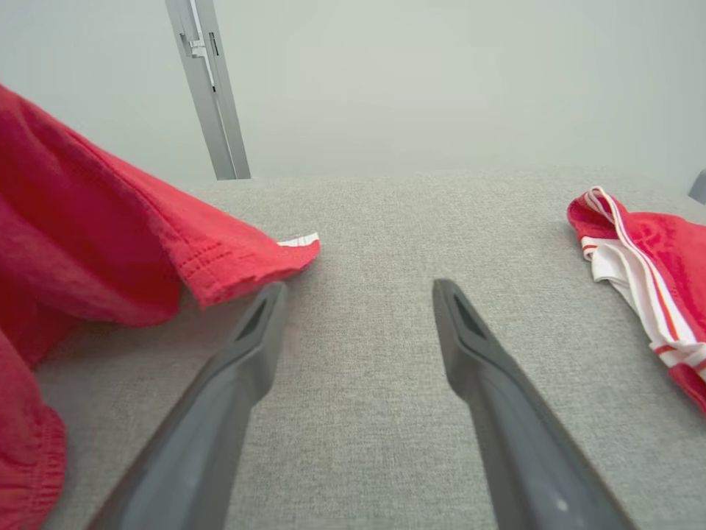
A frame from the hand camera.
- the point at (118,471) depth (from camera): 164 mm.
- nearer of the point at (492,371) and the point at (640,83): The point at (492,371).
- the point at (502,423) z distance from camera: 68 mm.
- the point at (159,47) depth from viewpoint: 610 mm.
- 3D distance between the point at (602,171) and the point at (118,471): 531 mm.
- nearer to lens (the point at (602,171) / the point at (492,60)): The point at (602,171).
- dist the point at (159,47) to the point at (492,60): 572 mm.
